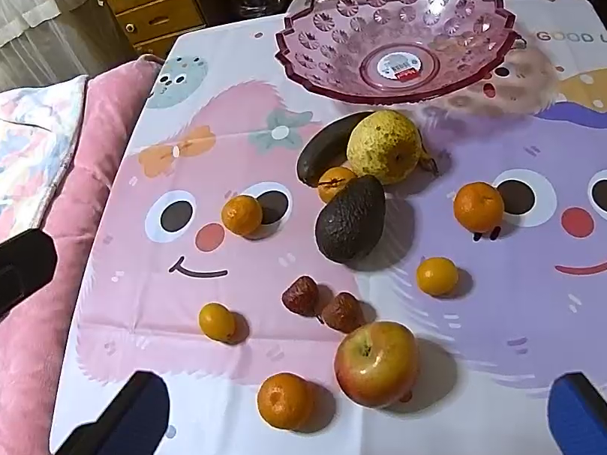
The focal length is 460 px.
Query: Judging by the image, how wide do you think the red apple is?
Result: about 6.2 cm
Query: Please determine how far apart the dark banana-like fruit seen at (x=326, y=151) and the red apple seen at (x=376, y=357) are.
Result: about 23.0 cm
